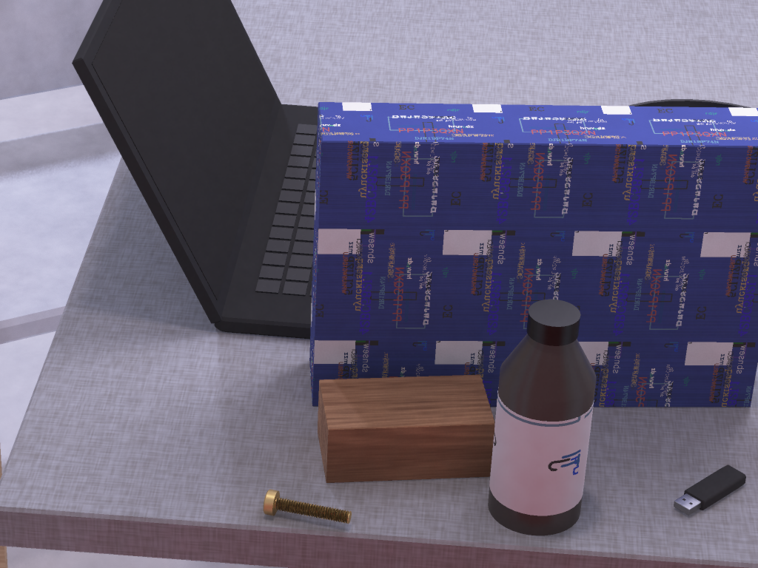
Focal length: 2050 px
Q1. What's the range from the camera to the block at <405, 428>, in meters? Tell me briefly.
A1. About 1.2 m from the camera.

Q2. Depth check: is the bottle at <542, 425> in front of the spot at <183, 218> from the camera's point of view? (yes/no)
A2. yes

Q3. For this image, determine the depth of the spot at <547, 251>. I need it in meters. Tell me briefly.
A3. Around 1.3 m.

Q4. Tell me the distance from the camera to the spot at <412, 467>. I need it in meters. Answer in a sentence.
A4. The spot at <412, 467> sits about 1.3 m away.

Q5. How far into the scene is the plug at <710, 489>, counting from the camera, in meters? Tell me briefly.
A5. Depth: 1.3 m.

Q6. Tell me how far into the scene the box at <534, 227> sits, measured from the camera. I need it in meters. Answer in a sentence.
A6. It's about 1.3 m away.

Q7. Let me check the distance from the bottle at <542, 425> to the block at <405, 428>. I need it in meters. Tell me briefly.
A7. Roughly 0.1 m.

